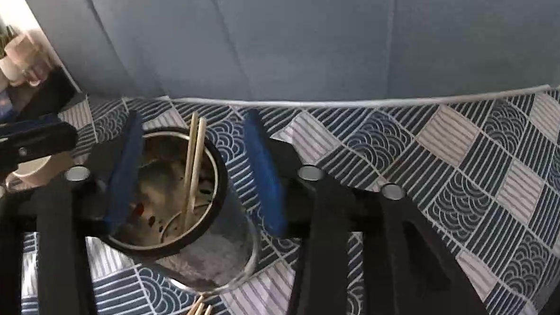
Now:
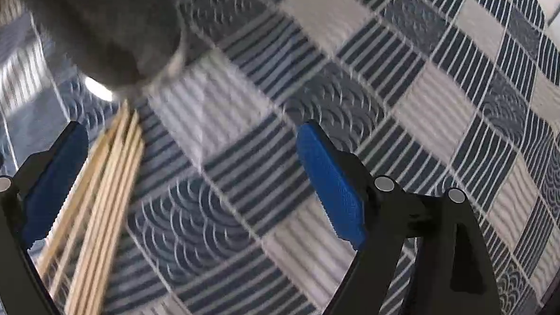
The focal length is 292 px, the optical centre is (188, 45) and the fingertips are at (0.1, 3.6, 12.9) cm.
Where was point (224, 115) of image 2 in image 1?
[281, 311]
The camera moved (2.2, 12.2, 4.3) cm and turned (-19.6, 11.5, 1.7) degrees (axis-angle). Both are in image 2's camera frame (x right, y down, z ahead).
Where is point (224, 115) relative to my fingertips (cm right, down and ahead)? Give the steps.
Match in image 1: (281, 311)
Lens distortion: too large to triangulate
Estimated depth ≈ 22.8 cm
Right of the camera ≈ 2.9 cm
Down from the camera ≈ 5.6 cm
Offset = (right, down, depth) - fingertips = (2.9, 5.6, 22.8) - (0.1, 3.6, 12.9) = (2.8, 2.0, 9.9) cm
Between the fingers? no
